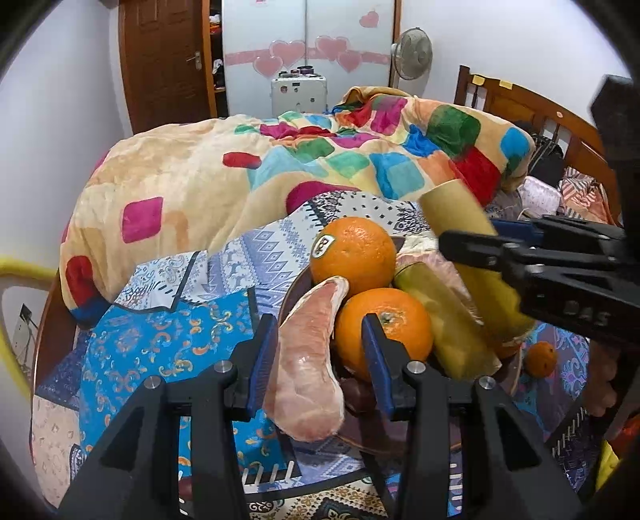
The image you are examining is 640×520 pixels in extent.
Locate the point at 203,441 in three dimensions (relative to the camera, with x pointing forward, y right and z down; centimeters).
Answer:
(4.5, -3.0, 4.7)

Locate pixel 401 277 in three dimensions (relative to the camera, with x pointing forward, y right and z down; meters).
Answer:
(0.184, 0.062, 0.015)

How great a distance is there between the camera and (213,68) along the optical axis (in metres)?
1.252

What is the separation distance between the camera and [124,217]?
1.119 feet

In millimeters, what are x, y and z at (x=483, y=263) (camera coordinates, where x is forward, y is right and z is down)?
(104, 81, 3)

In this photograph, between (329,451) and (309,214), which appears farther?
(309,214)

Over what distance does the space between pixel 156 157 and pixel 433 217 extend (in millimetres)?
585

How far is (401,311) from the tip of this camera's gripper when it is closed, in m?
0.047

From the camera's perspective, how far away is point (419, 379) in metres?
0.069

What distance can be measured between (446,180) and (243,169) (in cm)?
42.4

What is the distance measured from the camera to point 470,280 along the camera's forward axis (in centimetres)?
12.7

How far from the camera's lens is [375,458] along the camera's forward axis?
4.48 inches

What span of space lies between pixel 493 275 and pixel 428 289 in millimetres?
57

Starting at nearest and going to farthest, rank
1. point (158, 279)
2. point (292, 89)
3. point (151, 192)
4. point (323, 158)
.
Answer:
point (158, 279)
point (151, 192)
point (323, 158)
point (292, 89)

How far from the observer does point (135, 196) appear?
1.193 ft

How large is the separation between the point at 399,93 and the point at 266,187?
797mm

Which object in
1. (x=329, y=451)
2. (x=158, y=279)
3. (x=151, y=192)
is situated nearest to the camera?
(x=329, y=451)

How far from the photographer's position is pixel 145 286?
276mm

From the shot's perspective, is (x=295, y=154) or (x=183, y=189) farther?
(x=295, y=154)

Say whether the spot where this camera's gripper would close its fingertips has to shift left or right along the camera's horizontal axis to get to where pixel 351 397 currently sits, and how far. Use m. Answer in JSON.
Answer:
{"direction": "right", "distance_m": 0.018}

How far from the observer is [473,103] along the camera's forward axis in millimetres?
1097

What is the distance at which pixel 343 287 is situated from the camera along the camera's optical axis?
0.505 feet

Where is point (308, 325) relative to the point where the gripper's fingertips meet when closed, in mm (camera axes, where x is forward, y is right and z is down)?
(3, -7, 3)

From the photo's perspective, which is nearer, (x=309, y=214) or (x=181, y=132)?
(x=309, y=214)

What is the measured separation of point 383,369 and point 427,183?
47.6 centimetres

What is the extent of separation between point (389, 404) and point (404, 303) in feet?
0.266

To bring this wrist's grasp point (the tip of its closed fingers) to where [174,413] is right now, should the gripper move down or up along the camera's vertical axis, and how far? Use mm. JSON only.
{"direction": "down", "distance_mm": 18}
